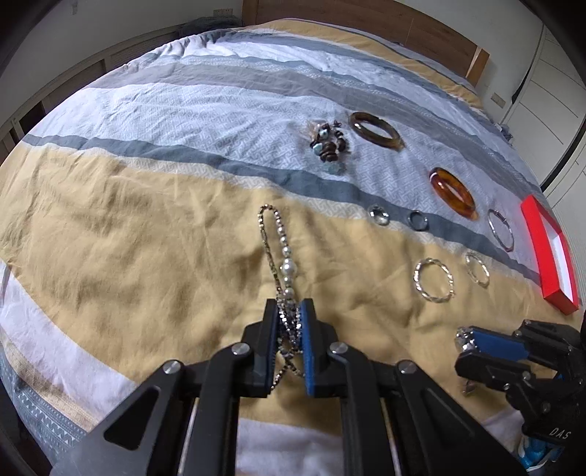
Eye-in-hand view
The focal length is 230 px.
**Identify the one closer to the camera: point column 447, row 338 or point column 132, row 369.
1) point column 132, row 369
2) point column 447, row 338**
1) point column 132, row 369

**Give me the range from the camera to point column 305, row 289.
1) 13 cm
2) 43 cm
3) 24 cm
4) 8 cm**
1) 13 cm

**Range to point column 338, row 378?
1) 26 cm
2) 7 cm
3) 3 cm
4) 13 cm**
2) 7 cm

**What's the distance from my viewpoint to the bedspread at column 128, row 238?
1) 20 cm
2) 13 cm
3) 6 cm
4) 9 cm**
2) 13 cm

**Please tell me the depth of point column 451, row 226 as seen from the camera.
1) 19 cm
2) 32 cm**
1) 19 cm

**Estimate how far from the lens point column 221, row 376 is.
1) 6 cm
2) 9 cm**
1) 6 cm

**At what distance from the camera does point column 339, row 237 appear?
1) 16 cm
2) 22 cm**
1) 16 cm

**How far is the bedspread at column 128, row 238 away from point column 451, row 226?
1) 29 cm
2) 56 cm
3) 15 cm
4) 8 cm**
1) 29 cm

